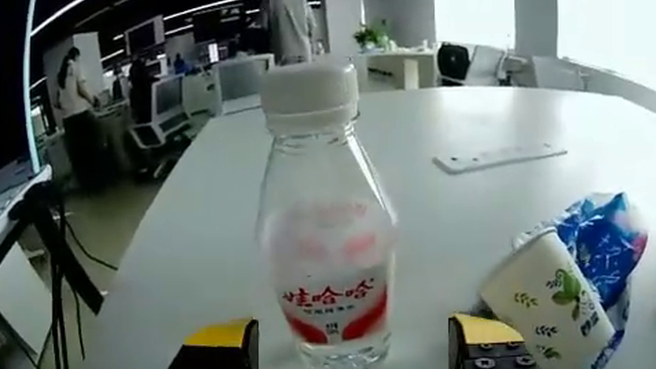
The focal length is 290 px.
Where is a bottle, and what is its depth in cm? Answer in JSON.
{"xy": [328, 227], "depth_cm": 9.7}
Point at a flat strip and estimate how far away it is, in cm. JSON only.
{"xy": [498, 156], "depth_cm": 43.1}
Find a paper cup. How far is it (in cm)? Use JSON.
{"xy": [554, 303], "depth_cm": 12.0}
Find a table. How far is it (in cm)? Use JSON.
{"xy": [482, 218], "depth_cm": 29.7}
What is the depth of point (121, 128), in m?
2.247
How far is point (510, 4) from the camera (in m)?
2.289
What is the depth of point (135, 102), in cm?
195.6
